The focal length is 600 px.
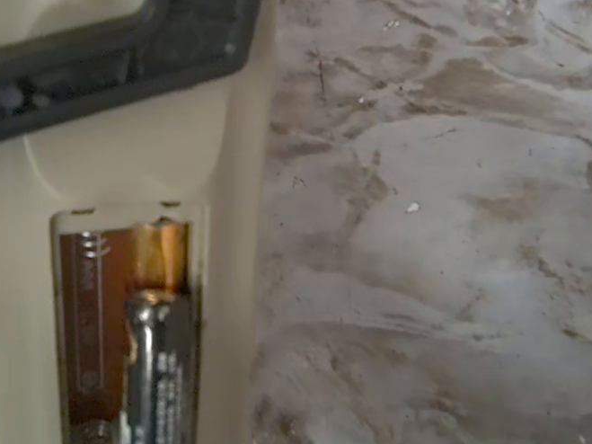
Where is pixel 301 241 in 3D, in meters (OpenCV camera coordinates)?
(0.000, 0.005, 0.201)

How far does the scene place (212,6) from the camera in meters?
0.07

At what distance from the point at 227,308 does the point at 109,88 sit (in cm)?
4.7

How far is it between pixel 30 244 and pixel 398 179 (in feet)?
0.47

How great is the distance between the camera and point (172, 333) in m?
0.09

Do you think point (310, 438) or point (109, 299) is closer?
point (109, 299)

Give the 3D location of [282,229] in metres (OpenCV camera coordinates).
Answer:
(-0.006, 0.002, 0.201)

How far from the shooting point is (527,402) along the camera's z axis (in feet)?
0.68

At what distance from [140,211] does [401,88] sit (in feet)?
0.46

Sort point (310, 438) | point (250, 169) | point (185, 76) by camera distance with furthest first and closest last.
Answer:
point (310, 438) → point (250, 169) → point (185, 76)

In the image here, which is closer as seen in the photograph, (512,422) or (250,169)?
(250,169)

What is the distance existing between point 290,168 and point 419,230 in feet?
0.14

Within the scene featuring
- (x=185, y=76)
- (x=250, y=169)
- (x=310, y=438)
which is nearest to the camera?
(x=185, y=76)

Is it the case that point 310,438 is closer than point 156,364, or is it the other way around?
point 156,364

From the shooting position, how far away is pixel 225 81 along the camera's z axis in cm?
8.6

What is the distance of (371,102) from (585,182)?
7.0 cm

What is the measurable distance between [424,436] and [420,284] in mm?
41

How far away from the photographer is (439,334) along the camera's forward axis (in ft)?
0.67

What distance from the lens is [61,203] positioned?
0.09m

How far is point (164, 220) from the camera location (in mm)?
94

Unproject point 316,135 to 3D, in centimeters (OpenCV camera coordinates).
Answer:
(0.5, -2.8, 20.6)

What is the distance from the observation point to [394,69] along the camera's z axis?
21.4 cm

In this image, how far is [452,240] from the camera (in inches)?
8.26
